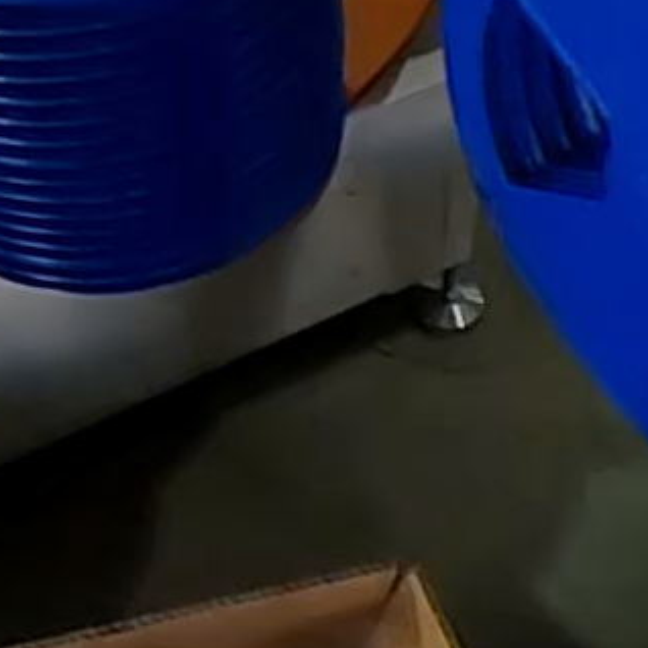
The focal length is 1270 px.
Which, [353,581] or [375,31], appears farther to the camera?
[375,31]

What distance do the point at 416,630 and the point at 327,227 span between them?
51.9 cm

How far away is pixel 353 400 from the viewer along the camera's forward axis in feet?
4.582

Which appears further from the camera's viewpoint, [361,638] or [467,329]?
[467,329]

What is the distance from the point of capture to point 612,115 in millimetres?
551

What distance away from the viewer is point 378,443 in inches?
54.40

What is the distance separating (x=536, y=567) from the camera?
1.332 m

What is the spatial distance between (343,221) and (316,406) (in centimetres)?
27.2

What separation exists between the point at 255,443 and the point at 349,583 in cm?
62.8

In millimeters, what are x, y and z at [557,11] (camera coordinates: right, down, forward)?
(100, -134, 534)

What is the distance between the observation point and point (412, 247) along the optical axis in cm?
126.9

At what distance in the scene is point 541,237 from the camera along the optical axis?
0.647m

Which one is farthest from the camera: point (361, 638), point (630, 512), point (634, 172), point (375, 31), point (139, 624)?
point (630, 512)

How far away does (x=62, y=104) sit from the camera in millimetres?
706

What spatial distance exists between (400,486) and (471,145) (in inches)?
30.22

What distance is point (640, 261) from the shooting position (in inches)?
22.93

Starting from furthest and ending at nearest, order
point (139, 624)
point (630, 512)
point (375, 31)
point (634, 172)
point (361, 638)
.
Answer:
point (630, 512) → point (375, 31) → point (361, 638) → point (139, 624) → point (634, 172)

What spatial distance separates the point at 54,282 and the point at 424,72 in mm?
459

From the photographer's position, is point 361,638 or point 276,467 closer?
point 361,638

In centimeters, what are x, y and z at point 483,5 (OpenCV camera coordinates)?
(7.4, -14.7, 57.4)

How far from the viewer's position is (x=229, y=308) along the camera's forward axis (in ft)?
4.025

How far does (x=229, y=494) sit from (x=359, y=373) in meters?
0.194

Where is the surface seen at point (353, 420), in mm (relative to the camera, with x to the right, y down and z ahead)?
(32, 105, 1388)
